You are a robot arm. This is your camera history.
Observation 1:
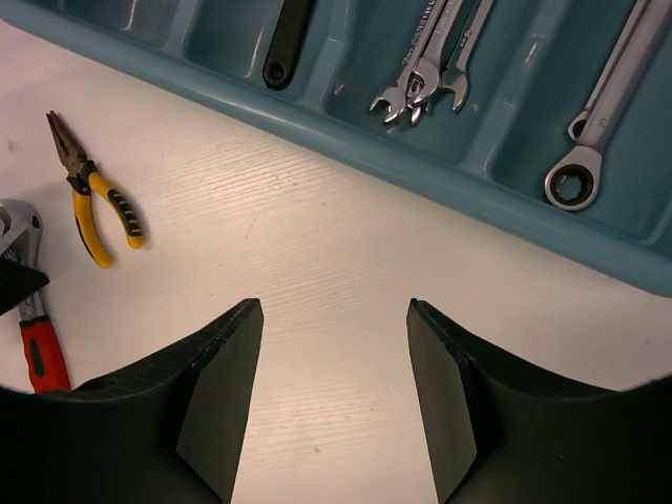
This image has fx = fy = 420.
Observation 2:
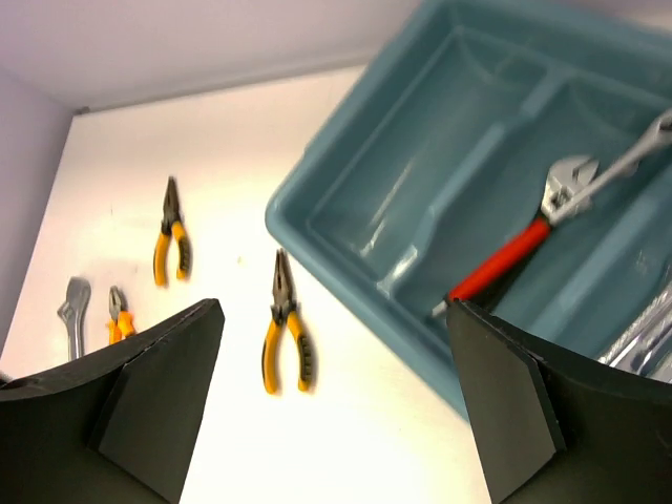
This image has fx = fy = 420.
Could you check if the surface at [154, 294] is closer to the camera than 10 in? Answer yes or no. No.
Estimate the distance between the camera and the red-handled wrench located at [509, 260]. 13.8 in.
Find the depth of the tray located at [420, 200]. 16.5 in.
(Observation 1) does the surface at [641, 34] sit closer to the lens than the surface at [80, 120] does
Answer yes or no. Yes.
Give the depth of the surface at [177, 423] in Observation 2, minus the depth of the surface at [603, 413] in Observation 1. 2.6 in.
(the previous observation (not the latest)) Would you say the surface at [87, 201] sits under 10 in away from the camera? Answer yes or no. No.
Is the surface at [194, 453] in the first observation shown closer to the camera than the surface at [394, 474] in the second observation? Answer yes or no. Yes.
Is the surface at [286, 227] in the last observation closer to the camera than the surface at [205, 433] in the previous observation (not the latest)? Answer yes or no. No.
